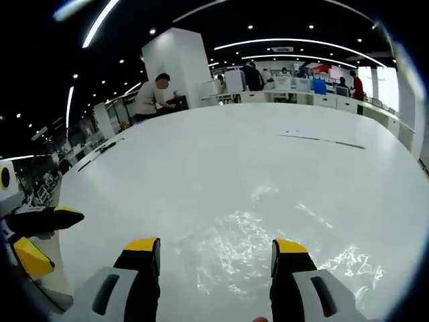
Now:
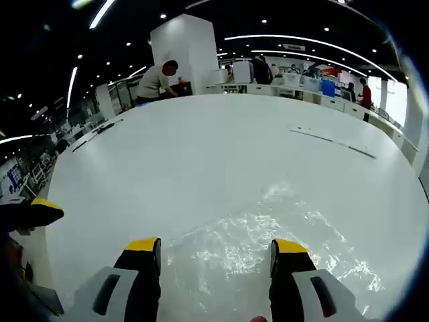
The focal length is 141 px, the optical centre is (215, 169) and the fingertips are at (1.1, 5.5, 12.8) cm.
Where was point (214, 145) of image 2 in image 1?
[210, 156]
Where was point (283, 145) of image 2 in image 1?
[274, 150]
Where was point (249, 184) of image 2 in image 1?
[243, 190]
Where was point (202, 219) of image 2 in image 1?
[200, 223]
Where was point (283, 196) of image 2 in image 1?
[275, 198]
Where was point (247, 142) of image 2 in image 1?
[240, 151]
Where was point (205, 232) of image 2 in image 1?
[202, 235]
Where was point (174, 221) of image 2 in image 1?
[175, 227]
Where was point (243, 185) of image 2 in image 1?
[238, 191]
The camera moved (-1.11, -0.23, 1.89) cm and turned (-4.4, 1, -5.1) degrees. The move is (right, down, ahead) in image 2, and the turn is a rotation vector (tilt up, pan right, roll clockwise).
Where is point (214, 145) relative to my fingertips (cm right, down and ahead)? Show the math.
Match in image 1: (210, 156)
Lens distortion: small
Without the rotation = (210, 156) rotated by (4.4, -1, 5.1) degrees = (209, 144)
Shift in x = 209 − 214 = -5 px, too small to triangulate
Depth ≈ 29.6 cm
Right of the camera = (x − centre x) × depth ÷ focal length = (214 − 215) × 29.6 ÷ 141 = -0.2 cm
Down from the camera = (y − centre y) × depth ÷ focal length = (145 − 169) × 29.6 ÷ 141 = -5.0 cm
Offset = (right, down, depth) − fingertips = (-0.2, -5.0, 29.6) − (1.1, 5.5, 12.8) = (-1.3, -10.5, 16.8) cm
Would closing now pinch that exact spot? no
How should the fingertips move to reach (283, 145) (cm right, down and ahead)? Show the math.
Match in image 1: (274, 150)
Lens distortion: small
Without the rotation = (274, 150) rotated by (4.4, -1, 5.1) degrees = (274, 144)
Shift in x = 274 − 283 = -9 px, too small to triangulate
Depth ≈ 26.8 cm
Right of the camera ≈ 14.2 cm
Down from the camera ≈ -5.0 cm
Offset = (right, down, depth) − fingertips = (14.2, -5.0, 26.8) − (1.1, 5.5, 12.8) = (13.1, -10.5, 14.0) cm
Would closing now pinch that exact spot? no
